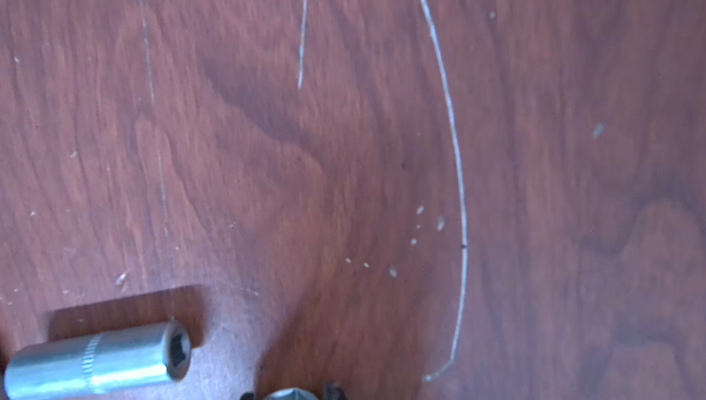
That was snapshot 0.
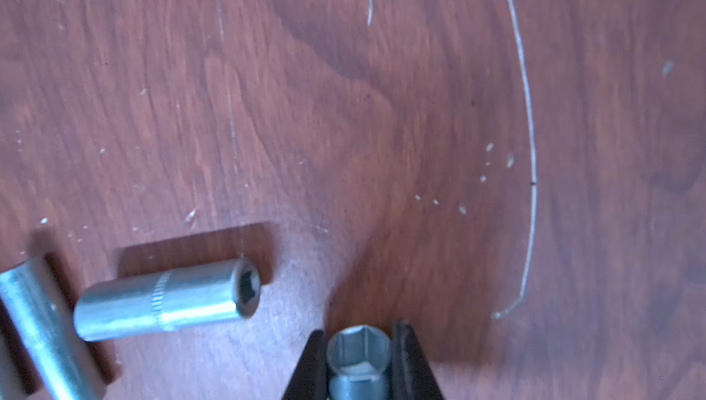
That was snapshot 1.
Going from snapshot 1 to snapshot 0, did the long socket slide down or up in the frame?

Down.

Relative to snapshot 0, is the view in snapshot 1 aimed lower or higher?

Lower.

